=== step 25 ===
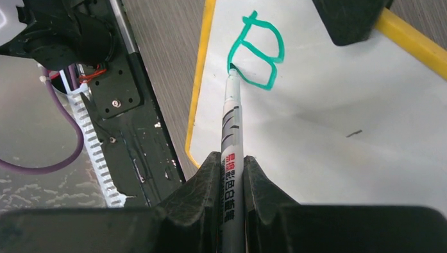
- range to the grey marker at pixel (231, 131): 13.2cm
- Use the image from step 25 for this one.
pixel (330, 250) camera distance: 3.0cm
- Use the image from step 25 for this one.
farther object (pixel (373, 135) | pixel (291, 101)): Pixel (291, 101)
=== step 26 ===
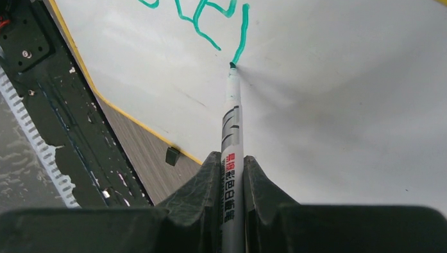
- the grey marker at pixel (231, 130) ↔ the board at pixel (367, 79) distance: 6.6cm
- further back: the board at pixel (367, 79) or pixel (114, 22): Pixel (114, 22)
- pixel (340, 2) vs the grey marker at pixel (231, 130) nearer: Pixel (340, 2)
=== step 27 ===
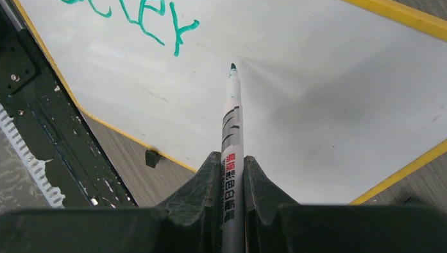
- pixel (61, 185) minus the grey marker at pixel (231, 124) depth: 30.8cm
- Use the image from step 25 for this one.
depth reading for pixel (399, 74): 10.3cm
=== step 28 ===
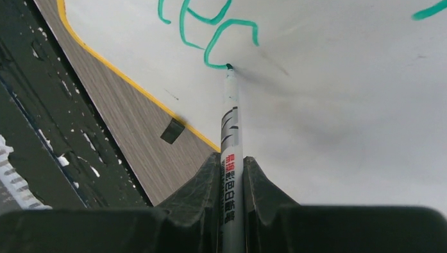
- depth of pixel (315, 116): 16.6cm
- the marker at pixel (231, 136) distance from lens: 13.0cm
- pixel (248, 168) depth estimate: 11.9cm
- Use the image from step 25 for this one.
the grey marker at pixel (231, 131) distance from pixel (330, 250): 10.3cm
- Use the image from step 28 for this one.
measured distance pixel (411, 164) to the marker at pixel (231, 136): 10.4cm
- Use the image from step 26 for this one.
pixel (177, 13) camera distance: 15.9cm
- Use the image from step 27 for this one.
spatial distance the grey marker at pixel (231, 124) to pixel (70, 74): 26.1cm
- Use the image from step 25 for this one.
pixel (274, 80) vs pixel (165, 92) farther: Pixel (165, 92)
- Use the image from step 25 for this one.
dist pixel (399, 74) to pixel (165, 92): 30.8cm
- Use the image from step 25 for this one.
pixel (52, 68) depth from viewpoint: 31.2cm
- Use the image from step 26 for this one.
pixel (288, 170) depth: 22.3cm
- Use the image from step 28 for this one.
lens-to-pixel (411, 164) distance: 14.9cm
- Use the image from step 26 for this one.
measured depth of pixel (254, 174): 11.1cm
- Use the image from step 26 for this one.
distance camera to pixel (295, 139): 18.5cm
